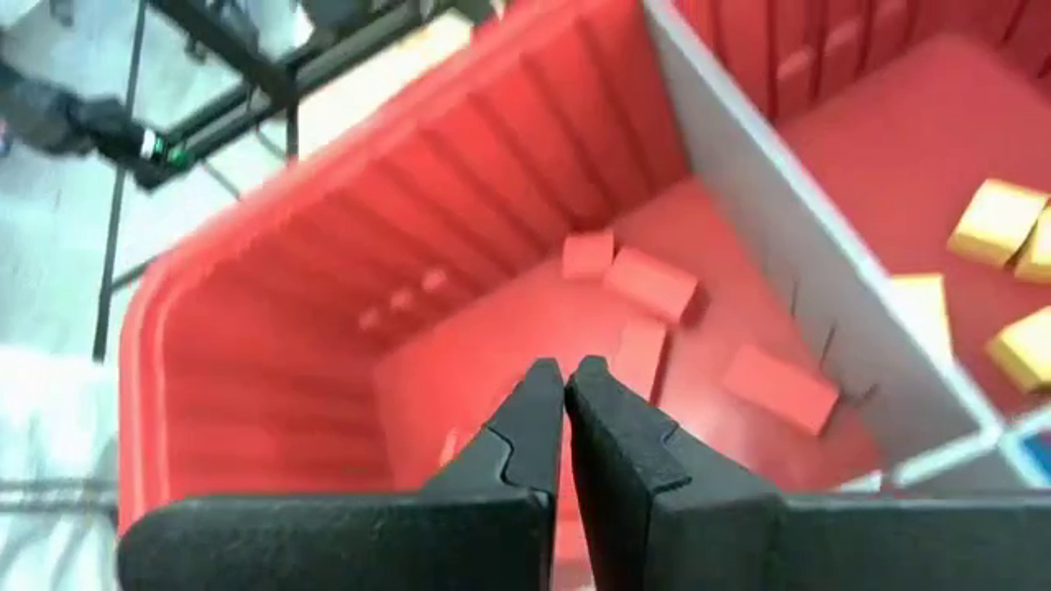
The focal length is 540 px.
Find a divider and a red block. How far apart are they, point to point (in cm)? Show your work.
Divider: pixel (889, 393), depth ≈ 24.1 cm
Red block: pixel (779, 386), depth ≈ 32.5 cm
Gap in the image plane ≈ 1.5 cm
Depth gap = 32.5 - 24.1 = 8.4 cm
Straight-line distance = √(gap in the image plane² + depth gap²) = √(1.5² + 8.4²) = 8.5 cm
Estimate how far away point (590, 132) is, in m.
0.339
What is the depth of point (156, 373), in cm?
28.8
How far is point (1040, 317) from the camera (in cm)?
27.5
